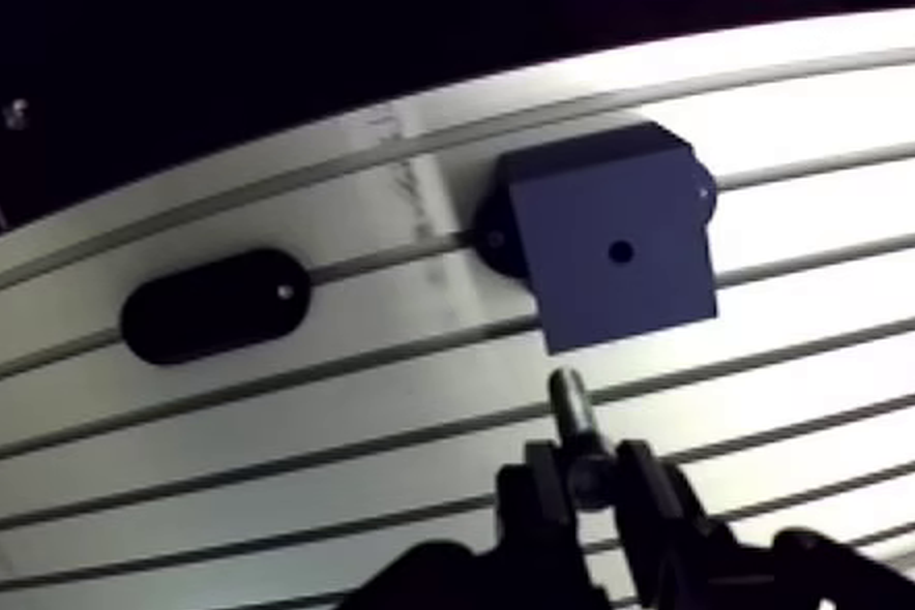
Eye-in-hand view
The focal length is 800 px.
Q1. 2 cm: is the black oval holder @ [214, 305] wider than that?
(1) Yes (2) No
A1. (1) Yes

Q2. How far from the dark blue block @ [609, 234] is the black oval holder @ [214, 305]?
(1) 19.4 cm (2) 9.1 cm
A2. (1) 19.4 cm

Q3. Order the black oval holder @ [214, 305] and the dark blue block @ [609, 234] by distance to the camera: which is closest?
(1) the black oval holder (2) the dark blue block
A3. (2) the dark blue block

